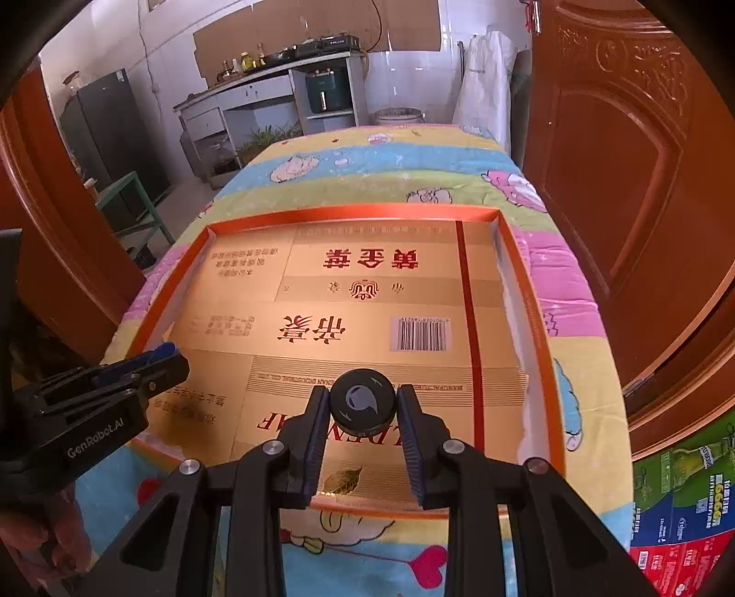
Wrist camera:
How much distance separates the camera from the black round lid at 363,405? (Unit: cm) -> 11.5 cm
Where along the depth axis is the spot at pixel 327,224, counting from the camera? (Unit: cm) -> 24.9 cm
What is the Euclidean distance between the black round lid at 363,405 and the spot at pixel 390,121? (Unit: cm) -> 168.2 cm
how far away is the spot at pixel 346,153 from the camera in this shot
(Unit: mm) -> 404 mm
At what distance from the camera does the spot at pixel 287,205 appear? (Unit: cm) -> 32.0 cm
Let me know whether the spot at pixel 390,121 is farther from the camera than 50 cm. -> yes
